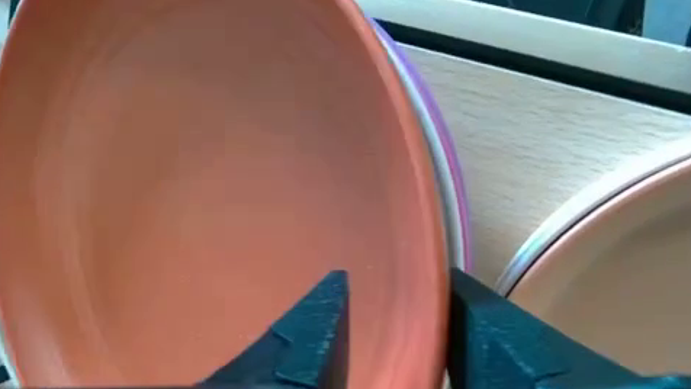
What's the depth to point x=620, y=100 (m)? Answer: approx. 0.141 m
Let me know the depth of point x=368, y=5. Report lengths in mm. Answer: approx. 306 mm
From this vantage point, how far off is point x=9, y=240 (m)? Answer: approx. 0.192 m
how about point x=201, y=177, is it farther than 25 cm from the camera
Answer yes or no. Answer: no
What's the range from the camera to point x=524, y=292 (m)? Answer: approx. 0.118 m
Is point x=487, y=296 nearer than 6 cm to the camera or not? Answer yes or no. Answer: no
